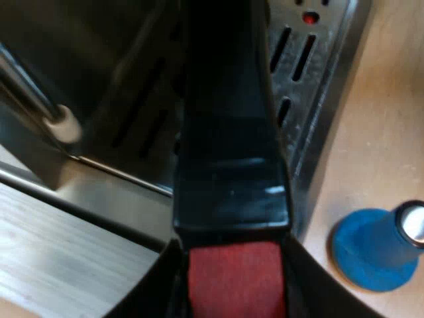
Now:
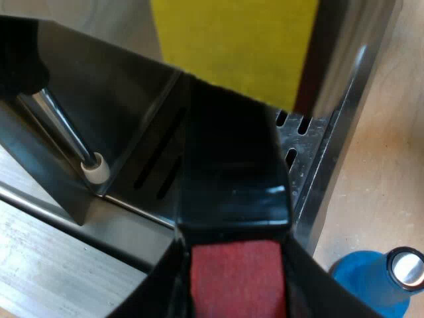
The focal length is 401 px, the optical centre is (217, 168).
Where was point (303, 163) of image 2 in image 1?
[299, 114]
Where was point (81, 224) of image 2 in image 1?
[54, 189]
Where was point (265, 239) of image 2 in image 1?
moved
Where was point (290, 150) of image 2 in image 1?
[284, 100]
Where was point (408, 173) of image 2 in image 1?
[412, 124]
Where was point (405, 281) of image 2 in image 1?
[415, 237]
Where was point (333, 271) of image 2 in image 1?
[335, 231]
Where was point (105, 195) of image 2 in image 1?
[79, 157]
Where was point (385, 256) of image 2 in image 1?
[391, 212]
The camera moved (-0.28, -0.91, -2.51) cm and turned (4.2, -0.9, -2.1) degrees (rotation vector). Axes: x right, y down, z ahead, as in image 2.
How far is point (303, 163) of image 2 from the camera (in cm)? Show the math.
In image 1: (299, 114)
Lens distortion: small
Corrected for the turn = (299, 114) rotated by (-4.2, 0.9, 2.1) degrees = (306, 147)
Disparity in y = 147 - 163 = -16 px
Pixels from centre = 147 - 168 = -21 px
Depth = (focal length * move down - pixels from centre * move ahead) / disparity = (401 * (-0.91) - (-21) * (-2.51)) / (-16) = (-364.91 - 52.71) / (-16) = -417.62 / (-16) = 26.1 cm
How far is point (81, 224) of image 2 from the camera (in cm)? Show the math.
In image 1: (54, 189)
Lens distortion: small
Corrected for the turn = (54, 189) rotated by (-4.2, 0.9, 2.1) degrees = (59, 213)
Disparity in x = 59 - 81 = -22 px
Pixels from centre = 59 - 217 = -158 px
Depth = (focal length * move right - pixels from centre * move ahead) / disparity = (401 * (-0.28) - (-158) * (-2.51)) / (-22) = (-112.28 - 396.58) / (-22) = -508.86 / (-22) = 23.1 cm
